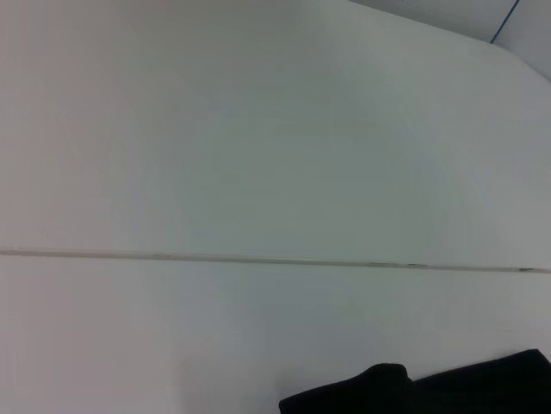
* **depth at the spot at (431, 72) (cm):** 71
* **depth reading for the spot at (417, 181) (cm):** 45
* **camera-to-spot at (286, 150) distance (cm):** 41
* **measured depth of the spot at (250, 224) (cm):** 33
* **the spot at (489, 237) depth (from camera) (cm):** 43
